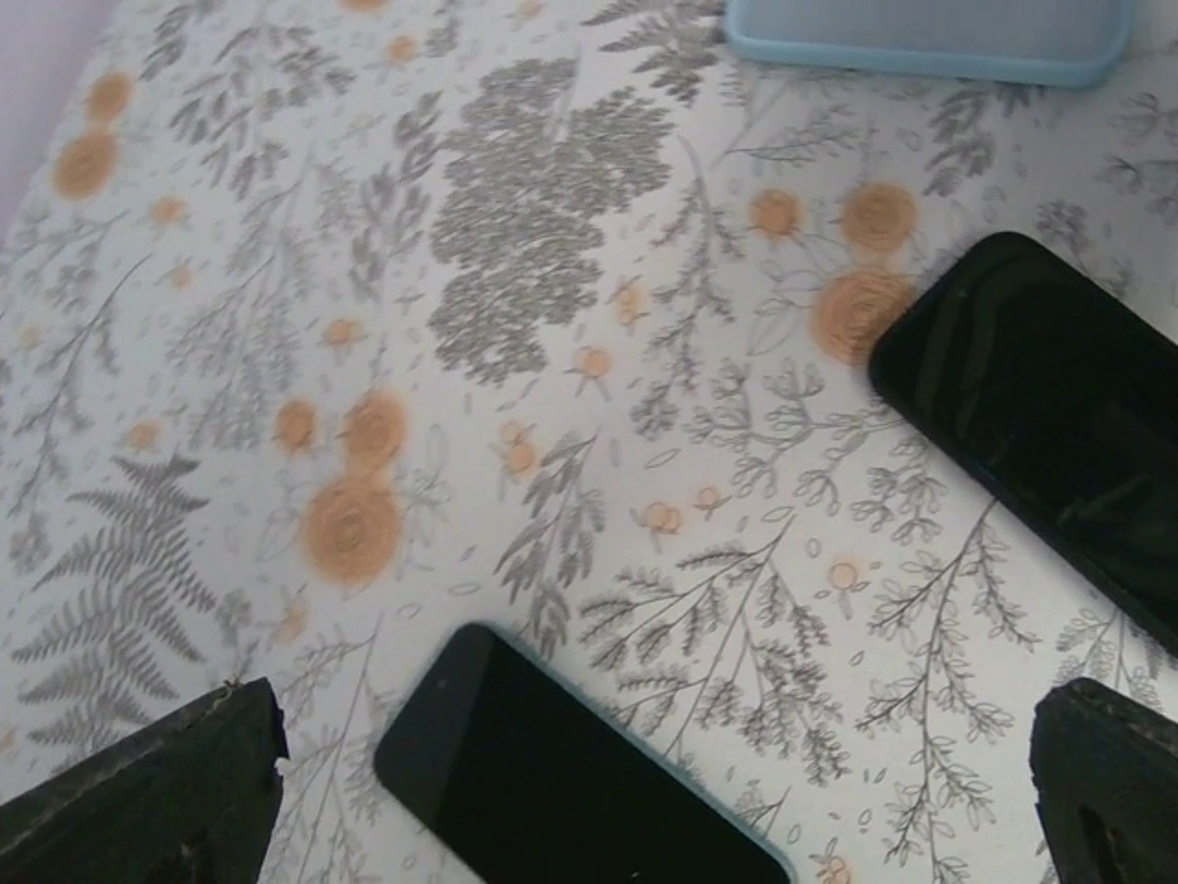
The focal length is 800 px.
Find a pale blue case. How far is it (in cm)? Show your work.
Location: (1018, 41)
Edges: (731, 44), (1125, 44)
Apparent span = 1125 - 731 = 394 px
Real span ~ 14.8 cm
Distance from the camera = focal length * real span / apparent span = 800 * 14.8 / 394 = 30.1 cm
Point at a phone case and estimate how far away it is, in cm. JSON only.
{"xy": [508, 639], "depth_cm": 29.8}
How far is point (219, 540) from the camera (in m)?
0.340
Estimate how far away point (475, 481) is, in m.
0.318
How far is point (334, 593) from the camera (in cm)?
32.1
